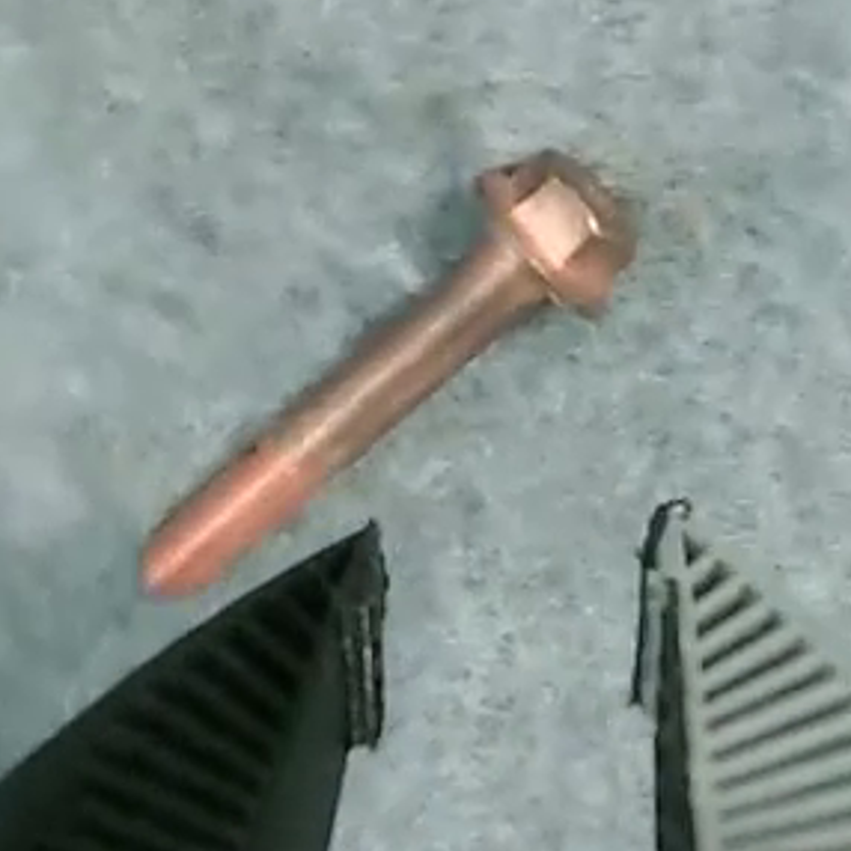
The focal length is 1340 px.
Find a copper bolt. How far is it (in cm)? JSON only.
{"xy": [391, 373], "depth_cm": 16.3}
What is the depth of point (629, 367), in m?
0.167
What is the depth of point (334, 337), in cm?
16.6
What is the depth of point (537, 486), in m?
0.174
